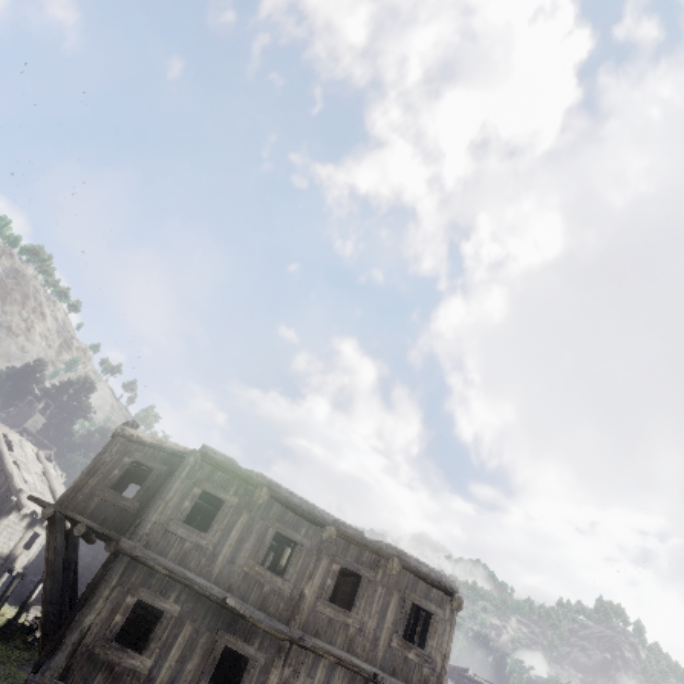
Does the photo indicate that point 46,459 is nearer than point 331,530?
No

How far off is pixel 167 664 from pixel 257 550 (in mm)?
3030

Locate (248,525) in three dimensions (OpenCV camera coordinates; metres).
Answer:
(-2.54, 4.95, 14.30)

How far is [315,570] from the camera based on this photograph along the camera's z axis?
47.4 feet

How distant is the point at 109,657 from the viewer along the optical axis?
39.6 ft

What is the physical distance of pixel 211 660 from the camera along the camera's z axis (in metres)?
12.8

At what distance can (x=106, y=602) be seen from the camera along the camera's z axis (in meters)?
12.5

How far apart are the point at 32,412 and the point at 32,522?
54.1m

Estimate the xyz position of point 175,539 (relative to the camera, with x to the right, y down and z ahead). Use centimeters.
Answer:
(-427, 499, 1350)

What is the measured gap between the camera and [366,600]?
48.0ft

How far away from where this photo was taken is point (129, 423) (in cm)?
1641

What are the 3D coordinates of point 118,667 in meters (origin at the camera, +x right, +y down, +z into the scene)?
(-4.97, 7.19, 12.13)

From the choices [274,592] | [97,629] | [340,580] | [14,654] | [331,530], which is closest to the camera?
[97,629]

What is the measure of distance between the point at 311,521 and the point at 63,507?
6998mm

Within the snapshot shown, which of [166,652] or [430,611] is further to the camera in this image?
[430,611]

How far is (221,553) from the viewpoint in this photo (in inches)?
542

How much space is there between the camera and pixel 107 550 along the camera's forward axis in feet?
47.8

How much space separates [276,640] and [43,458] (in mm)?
28579

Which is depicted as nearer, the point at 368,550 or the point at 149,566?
the point at 149,566

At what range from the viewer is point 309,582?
46.8ft

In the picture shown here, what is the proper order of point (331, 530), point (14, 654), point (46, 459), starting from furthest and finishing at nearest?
point (46, 459)
point (14, 654)
point (331, 530)

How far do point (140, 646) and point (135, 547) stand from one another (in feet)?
25.2

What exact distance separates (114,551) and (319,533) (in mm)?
5625
